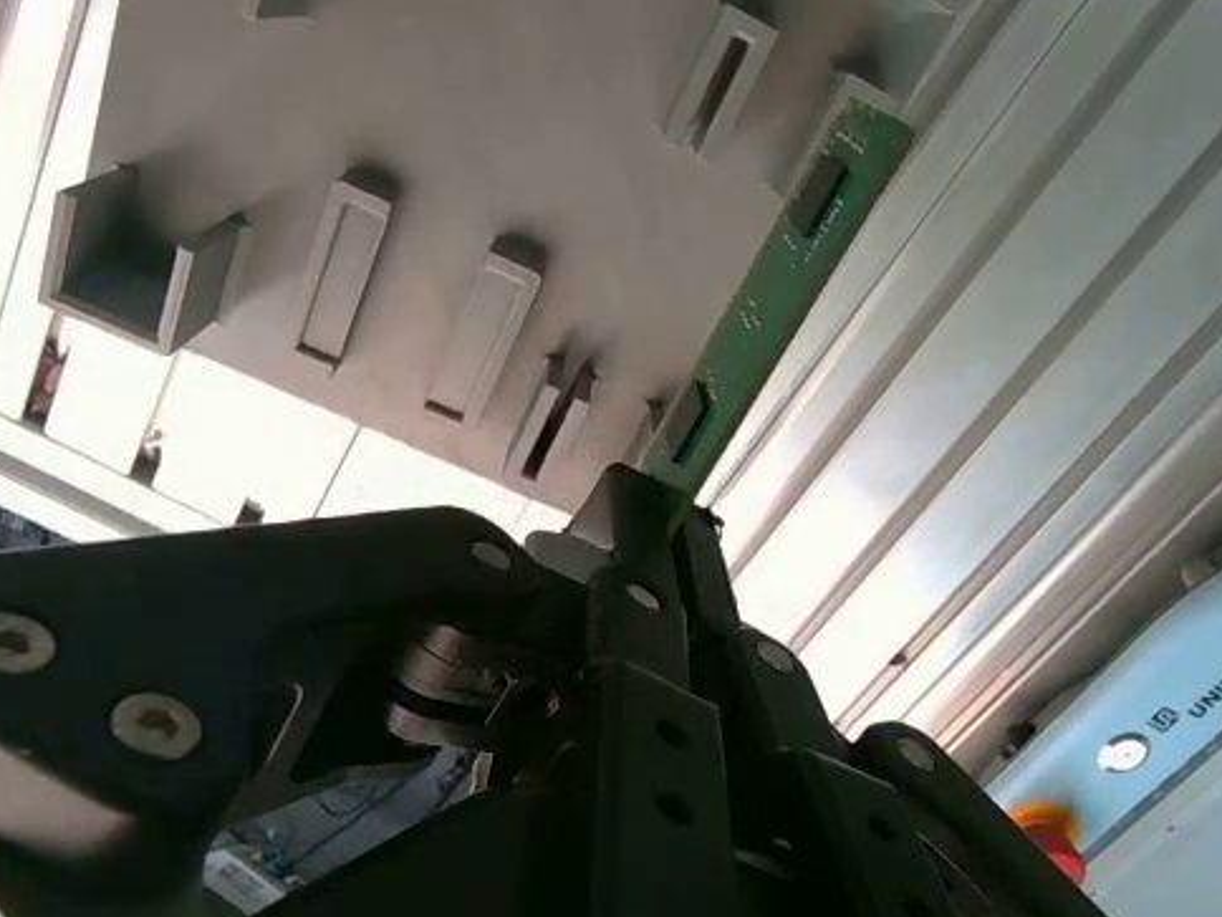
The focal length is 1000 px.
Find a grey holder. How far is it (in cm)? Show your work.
Position in the image: (150, 289)
Endpoints: (55, 222), (223, 290)
Size in pixels = √((223 − 55)² + (290 − 222)²) = 181 px
True size ≈ 4.8 cm
Distance from the camera = focal length × true size ÷ size in pixels = 1000 × 4.8 ÷ 181 = 26.5 cm
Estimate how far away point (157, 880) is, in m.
0.07
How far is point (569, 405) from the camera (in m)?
0.31
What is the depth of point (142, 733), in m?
0.07
